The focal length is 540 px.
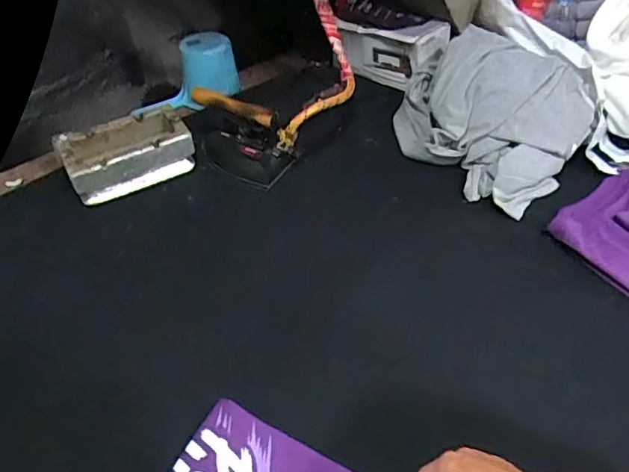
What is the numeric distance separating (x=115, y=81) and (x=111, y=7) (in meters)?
0.21

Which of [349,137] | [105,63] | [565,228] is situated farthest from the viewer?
[105,63]

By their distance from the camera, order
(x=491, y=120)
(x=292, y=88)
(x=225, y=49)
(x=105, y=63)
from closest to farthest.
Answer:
(x=491, y=120), (x=225, y=49), (x=292, y=88), (x=105, y=63)

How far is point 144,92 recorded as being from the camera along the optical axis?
149.4 cm

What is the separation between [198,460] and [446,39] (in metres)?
0.88

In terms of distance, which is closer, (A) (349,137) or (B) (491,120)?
(B) (491,120)

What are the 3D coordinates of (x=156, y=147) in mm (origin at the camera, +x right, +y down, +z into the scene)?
(-269, -151, 915)

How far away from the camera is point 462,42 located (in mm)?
934

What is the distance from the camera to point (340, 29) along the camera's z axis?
110.5 centimetres

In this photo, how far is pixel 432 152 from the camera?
0.95 meters

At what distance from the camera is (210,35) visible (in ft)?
3.62

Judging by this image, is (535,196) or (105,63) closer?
(535,196)

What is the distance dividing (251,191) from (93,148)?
0.29m

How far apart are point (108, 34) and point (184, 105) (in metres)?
0.36

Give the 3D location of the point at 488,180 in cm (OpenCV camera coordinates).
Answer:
(28.6, -9.1, 88.2)

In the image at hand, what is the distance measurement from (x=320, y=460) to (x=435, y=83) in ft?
2.33

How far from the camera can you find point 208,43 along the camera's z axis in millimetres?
1104

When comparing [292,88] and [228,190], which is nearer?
[228,190]

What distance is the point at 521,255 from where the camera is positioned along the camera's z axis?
82.7cm

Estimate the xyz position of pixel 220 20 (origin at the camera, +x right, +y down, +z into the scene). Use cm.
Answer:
(-21.9, -50.4, 125.7)

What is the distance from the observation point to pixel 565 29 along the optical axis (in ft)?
3.48

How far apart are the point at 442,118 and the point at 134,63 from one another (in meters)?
0.89

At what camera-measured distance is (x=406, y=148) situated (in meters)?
1.00
